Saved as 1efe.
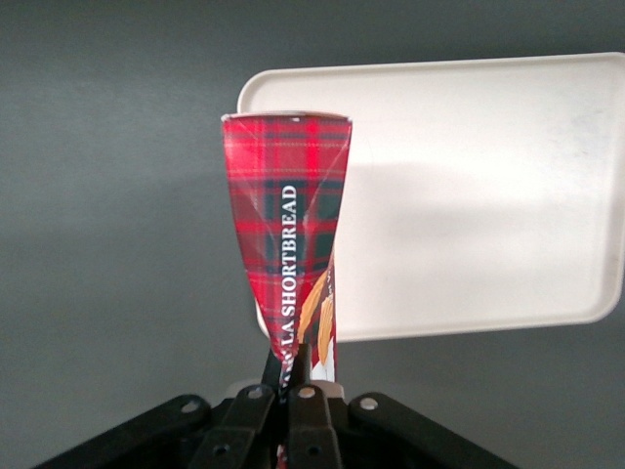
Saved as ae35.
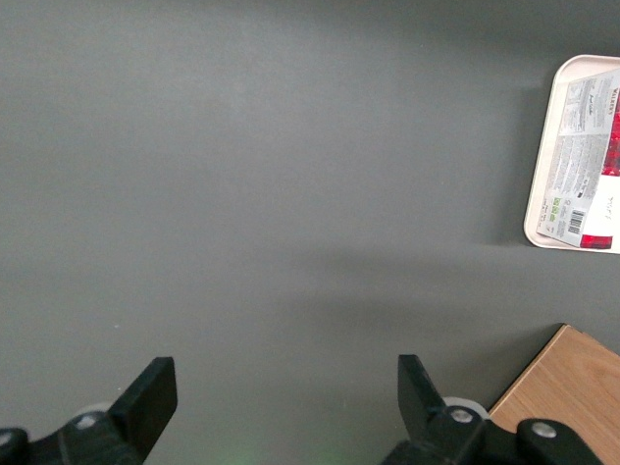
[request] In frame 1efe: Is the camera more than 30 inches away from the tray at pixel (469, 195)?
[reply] nope
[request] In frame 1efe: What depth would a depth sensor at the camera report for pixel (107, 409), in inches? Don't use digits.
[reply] sixteen inches
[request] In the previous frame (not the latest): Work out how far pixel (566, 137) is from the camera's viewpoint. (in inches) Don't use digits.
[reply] fourteen inches
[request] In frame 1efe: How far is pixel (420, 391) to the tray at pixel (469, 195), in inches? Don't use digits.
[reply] nine inches
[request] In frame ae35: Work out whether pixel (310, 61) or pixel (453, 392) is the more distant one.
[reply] pixel (453, 392)
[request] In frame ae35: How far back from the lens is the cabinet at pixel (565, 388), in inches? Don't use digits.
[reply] twenty-one inches
